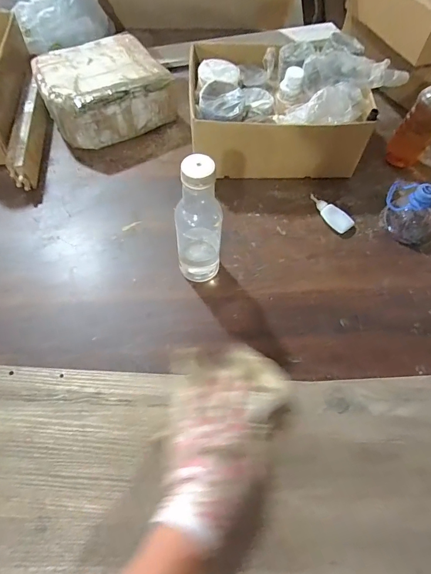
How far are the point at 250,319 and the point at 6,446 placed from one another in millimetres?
341

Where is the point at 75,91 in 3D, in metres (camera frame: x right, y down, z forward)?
(-0.245, -0.343, 0.606)

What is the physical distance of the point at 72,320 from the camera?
508 mm

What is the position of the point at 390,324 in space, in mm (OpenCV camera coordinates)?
(267, 58, 528)

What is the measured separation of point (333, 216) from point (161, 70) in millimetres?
425

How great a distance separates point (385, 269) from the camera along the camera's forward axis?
580mm

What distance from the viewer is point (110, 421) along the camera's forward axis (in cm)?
40.6

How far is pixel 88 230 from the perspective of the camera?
58.9 centimetres

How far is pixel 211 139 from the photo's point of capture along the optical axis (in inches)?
22.67

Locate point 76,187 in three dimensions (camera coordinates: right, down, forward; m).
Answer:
(-0.255, -0.182, 0.634)

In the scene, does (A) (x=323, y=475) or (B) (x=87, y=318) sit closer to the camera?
(A) (x=323, y=475)

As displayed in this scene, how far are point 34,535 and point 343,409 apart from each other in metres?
0.37

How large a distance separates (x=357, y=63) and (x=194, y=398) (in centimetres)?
62.0

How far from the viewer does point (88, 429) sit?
0.40 metres

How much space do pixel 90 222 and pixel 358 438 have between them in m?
0.52

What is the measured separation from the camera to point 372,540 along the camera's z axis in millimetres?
365

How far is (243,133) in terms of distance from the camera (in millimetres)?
567

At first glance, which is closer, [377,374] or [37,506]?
[37,506]

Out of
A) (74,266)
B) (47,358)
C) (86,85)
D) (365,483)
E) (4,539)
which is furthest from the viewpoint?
(86,85)

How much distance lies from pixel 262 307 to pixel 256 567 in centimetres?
31.2

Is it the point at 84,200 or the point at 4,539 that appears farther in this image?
the point at 84,200

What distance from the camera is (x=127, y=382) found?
1.453 ft

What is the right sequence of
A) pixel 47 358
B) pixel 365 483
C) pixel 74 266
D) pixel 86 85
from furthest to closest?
1. pixel 86 85
2. pixel 74 266
3. pixel 47 358
4. pixel 365 483
